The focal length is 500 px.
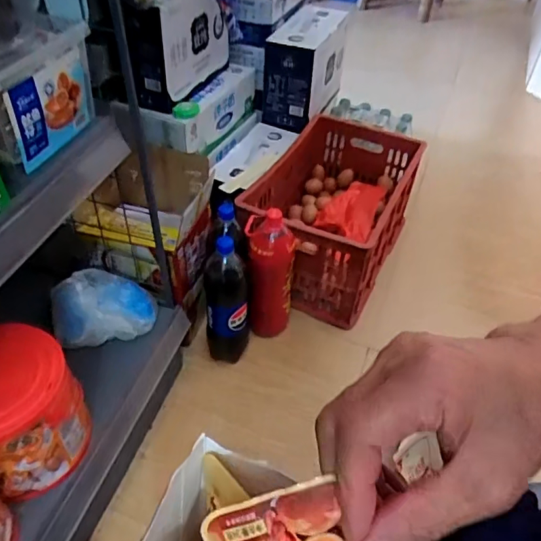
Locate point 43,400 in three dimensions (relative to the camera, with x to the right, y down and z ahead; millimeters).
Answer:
(-281, 161, 617)

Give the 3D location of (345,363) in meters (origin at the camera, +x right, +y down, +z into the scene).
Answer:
(0.168, 0.207, 1.117)

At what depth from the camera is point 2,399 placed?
0.602 meters

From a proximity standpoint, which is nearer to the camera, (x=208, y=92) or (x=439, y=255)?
(x=208, y=92)

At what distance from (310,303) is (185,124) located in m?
0.482

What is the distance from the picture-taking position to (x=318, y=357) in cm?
111.2

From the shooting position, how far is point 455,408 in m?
0.195

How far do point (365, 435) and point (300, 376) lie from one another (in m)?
0.904

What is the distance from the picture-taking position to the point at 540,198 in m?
1.442

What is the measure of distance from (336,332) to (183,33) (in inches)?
27.29

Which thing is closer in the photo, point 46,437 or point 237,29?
point 46,437

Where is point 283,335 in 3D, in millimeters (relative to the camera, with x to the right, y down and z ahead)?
(30, 146, 1120)

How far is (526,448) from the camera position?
7.85 inches

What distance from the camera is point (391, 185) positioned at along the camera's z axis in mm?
1274

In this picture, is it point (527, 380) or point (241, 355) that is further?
point (241, 355)

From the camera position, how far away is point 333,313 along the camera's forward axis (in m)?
1.140

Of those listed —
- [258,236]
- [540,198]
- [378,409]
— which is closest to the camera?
[378,409]

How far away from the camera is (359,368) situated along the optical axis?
111.2cm

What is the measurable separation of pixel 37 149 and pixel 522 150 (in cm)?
140.6

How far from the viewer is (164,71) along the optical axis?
979 millimetres

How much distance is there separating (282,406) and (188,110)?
2.086ft

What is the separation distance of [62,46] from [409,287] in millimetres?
926

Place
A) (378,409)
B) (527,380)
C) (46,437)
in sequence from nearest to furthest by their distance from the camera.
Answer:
1. (378,409)
2. (527,380)
3. (46,437)
